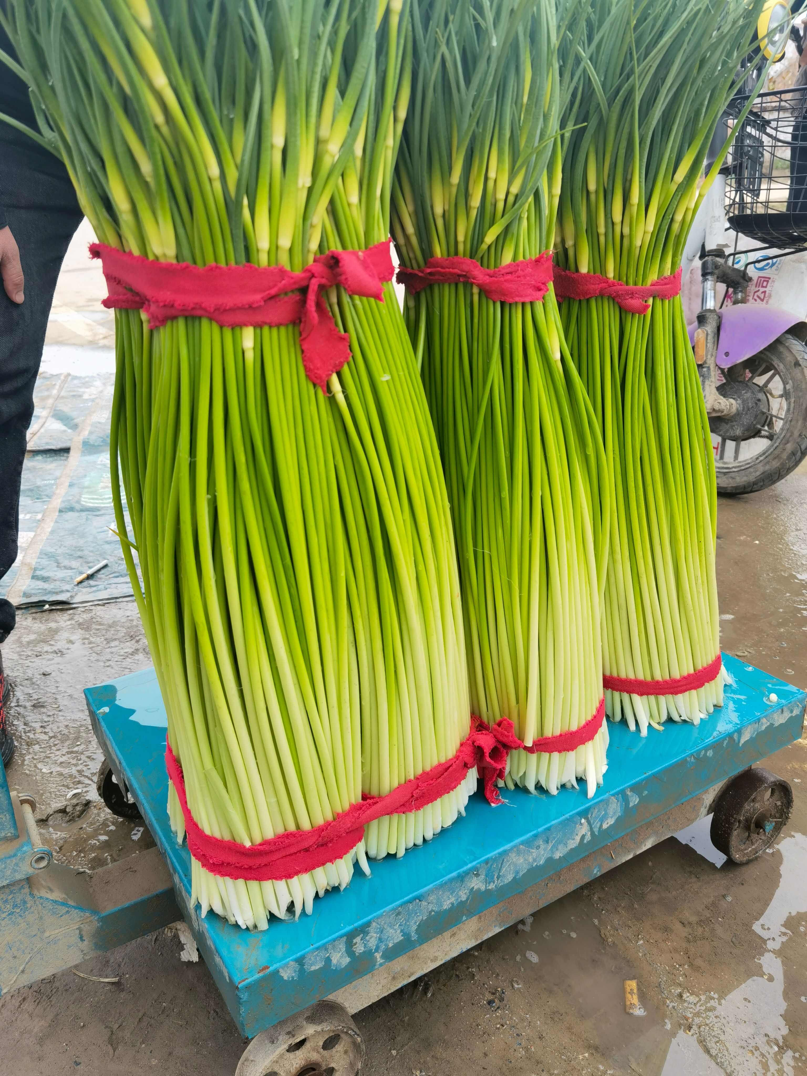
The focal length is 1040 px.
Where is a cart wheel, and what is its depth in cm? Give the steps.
Position in the image: (751, 815)
Edges: (726, 854), (775, 774)
Size in the image = sqrt((775 - 726)^2 + (854 - 774)^2) = 94 px
Real size ≈ 10.3 cm
Depth = focal length * real size / size in the image = 1040 * 10.3 / 94 = 114.0 cm
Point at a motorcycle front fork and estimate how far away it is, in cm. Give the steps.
Position in the image: (712, 327)
Edges: (710, 415), (719, 250)
Size in the image = sqrt((719 - 710)^2 + (415 - 250)^2) = 165 px
Real size ≈ 34.3 cm
Depth = focal length * real size / size in the image = 1040 * 34.3 / 165 = 216.2 cm
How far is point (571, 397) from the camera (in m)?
0.93
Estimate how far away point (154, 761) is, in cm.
103.6
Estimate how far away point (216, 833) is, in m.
0.81
